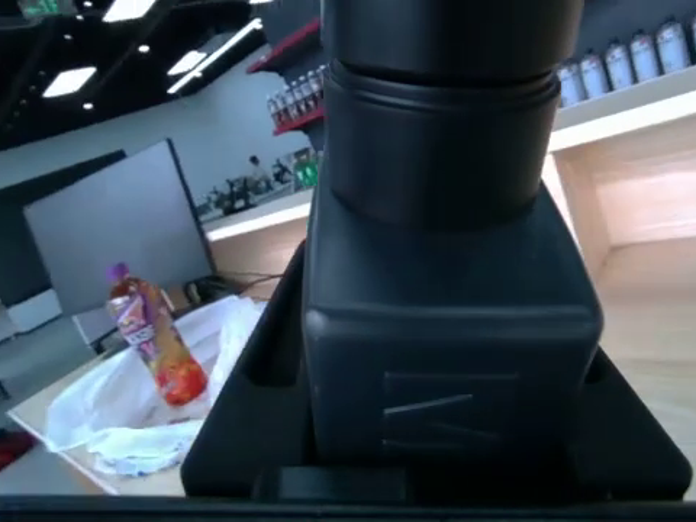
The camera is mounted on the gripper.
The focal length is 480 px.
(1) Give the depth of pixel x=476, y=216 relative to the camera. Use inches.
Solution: 2.5in
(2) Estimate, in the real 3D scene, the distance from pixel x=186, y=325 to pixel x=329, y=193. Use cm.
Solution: 70.0cm
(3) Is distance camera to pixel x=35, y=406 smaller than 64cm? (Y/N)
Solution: N
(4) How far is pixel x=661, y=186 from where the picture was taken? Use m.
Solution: 0.471m
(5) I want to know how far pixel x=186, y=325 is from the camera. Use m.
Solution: 0.722m
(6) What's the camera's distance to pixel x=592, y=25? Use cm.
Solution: 156.2cm
